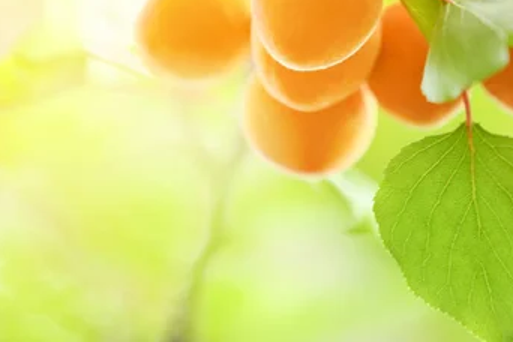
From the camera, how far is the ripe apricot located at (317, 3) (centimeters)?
43.6
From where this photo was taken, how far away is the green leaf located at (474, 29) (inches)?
16.3
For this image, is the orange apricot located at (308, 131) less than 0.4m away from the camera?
nope
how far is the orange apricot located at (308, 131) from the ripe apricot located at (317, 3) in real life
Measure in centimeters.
7.6
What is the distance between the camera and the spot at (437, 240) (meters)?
0.490
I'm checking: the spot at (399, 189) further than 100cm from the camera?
nope
